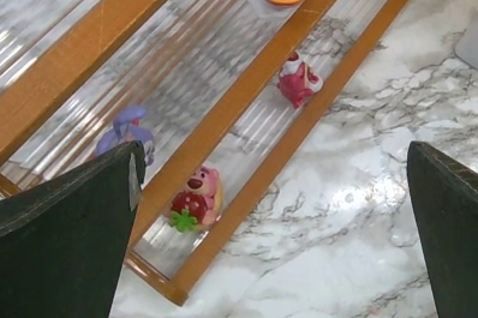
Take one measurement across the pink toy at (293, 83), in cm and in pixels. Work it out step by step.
Physical span ≈ 4.1 cm
Opposite edges: (282, 94), (310, 68)
Span in the image = √((310 - 282)² + (94 - 68)²) = 38 px
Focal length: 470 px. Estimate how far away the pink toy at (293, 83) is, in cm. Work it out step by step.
Distance from the camera = focal length × physical span / span in the image = 470 × 4.1 / 38 = 50.7 cm
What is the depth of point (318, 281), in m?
0.47
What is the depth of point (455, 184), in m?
0.11
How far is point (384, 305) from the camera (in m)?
0.47
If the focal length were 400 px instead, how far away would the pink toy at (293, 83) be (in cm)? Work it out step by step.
Distance from the camera = focal length × physical span / span in the image = 400 × 4.1 / 38 = 43.2 cm
